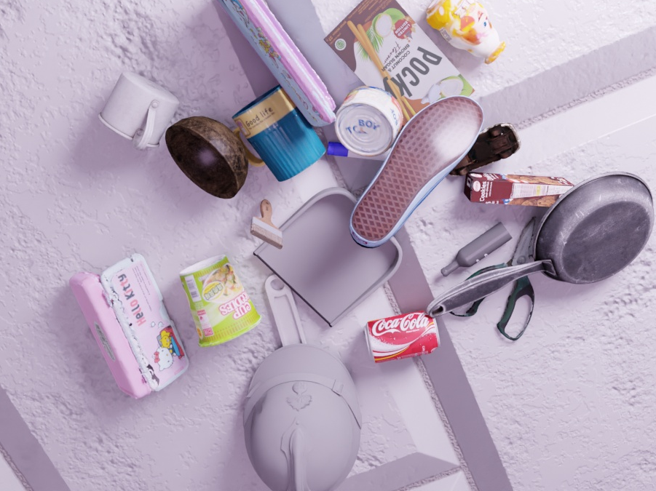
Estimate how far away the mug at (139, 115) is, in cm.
85.8
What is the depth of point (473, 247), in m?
0.96
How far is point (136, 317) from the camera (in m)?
0.94
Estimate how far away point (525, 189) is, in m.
0.92
